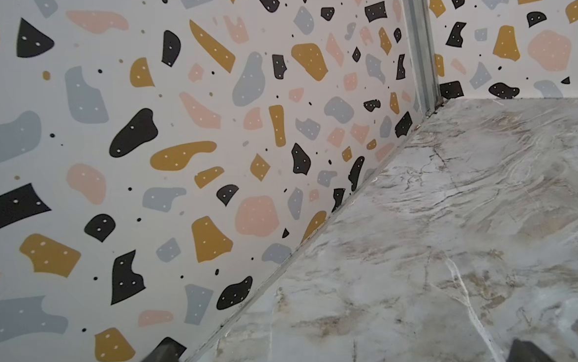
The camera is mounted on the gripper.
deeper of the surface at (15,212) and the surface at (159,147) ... the surface at (159,147)
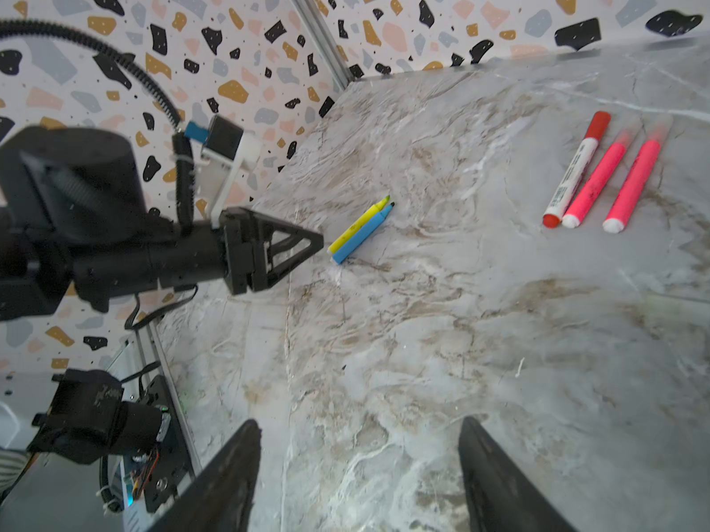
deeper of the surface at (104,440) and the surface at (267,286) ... the surface at (104,440)
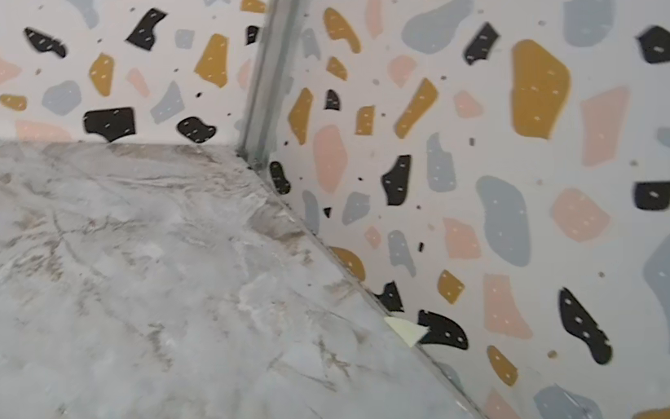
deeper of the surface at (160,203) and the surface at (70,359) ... the surface at (160,203)
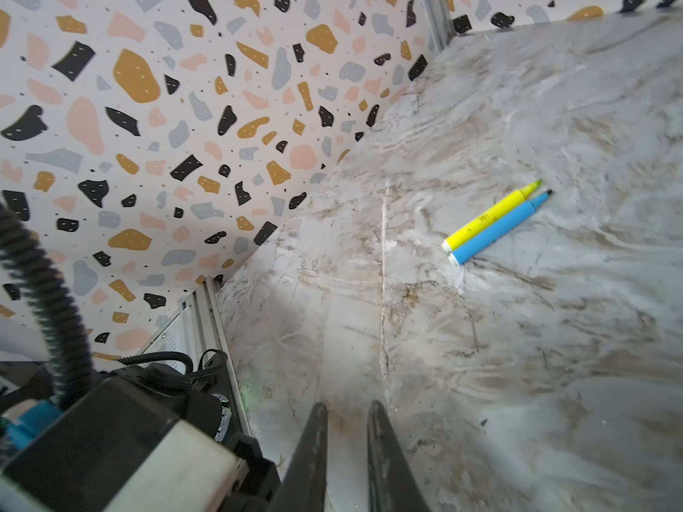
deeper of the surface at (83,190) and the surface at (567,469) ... the surface at (83,190)
